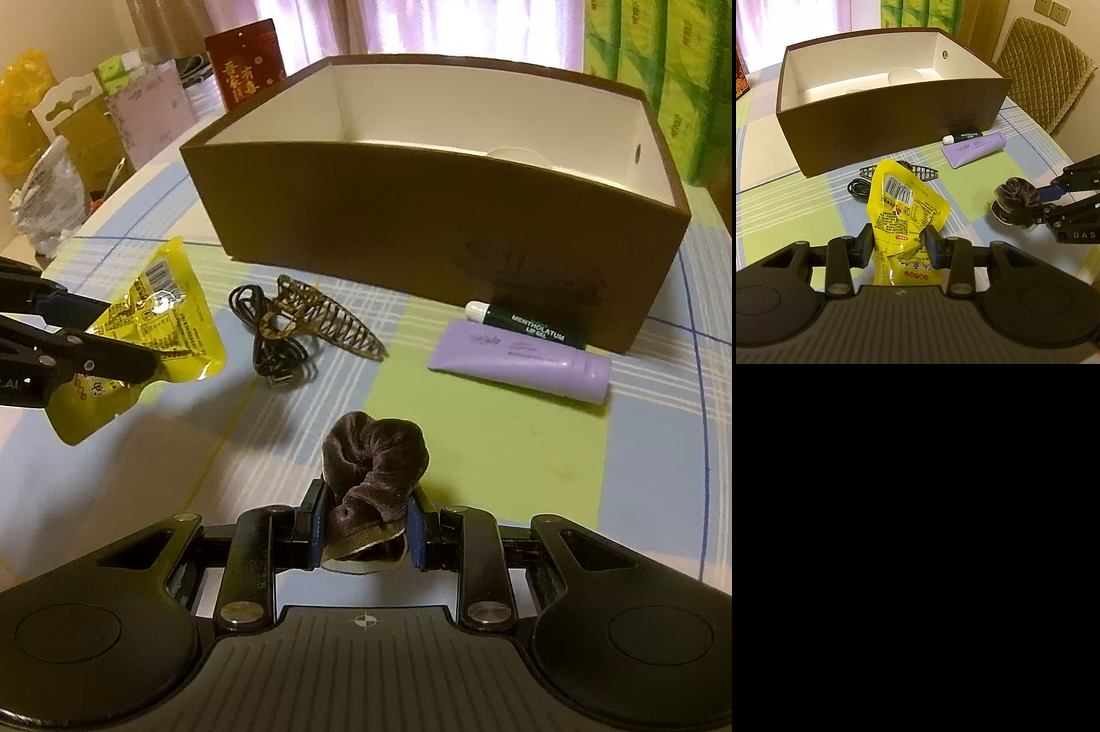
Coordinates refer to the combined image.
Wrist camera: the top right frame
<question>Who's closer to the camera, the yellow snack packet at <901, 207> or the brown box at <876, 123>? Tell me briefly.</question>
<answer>Looks like the yellow snack packet.</answer>
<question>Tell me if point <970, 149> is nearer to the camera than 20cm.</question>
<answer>no</answer>
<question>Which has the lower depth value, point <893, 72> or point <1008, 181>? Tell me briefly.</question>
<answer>Point <1008, 181>, by the look of it.</answer>
